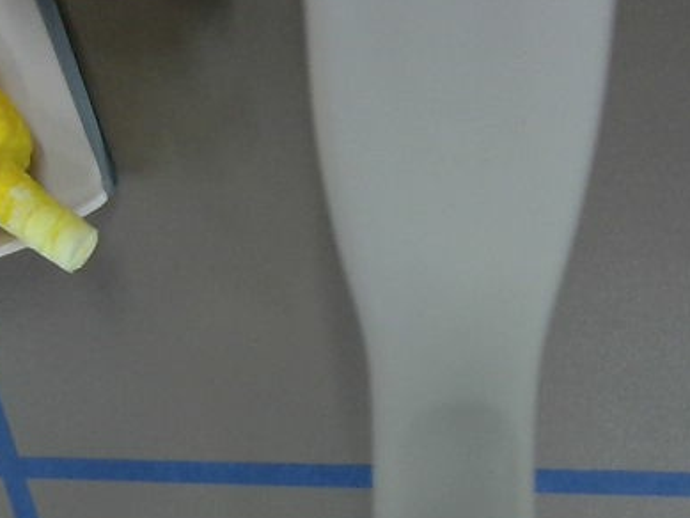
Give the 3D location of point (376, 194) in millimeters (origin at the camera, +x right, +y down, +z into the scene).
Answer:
(5, -9, 120)

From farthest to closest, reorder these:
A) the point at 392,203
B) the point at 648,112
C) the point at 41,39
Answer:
the point at 41,39, the point at 648,112, the point at 392,203

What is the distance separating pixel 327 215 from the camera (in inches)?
9.99

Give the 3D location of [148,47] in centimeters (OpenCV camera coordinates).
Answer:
(-5.7, -6.2, 24.4)

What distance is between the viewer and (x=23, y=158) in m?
0.239

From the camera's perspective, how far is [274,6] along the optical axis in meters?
0.232

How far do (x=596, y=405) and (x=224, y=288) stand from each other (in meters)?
0.127

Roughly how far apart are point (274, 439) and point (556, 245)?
0.182m

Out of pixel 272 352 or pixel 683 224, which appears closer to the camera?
pixel 683 224

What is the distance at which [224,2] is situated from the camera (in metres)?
0.234

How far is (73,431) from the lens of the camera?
308 mm

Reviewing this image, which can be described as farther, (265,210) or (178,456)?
(178,456)

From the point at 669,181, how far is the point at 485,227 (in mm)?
130

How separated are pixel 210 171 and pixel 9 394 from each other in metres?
0.124

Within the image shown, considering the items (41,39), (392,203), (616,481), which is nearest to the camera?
(392,203)

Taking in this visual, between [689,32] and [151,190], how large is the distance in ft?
0.534

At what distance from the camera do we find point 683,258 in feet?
0.777

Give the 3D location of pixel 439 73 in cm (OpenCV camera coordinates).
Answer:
(1.3, -2.5, 11.3)

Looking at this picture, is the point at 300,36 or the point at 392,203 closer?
the point at 392,203

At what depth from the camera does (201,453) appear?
300 mm

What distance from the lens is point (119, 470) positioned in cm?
31.1

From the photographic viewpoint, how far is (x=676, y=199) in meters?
0.231

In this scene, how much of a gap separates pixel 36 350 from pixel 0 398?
0.029 metres
